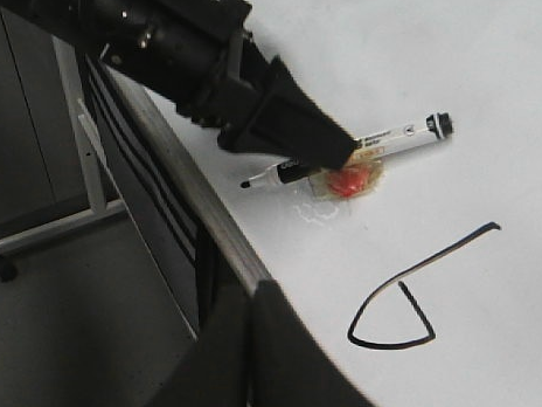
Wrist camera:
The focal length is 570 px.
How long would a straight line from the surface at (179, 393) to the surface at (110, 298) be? approx. 1.325 m
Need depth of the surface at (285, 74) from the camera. approx. 0.285 m
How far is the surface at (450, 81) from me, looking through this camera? approx. 0.343 m
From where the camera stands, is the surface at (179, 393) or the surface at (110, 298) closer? the surface at (179, 393)
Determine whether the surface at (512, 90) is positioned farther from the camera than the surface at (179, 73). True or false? true
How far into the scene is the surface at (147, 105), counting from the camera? approx. 0.486 m
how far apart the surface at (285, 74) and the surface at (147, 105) approx. 0.232 m
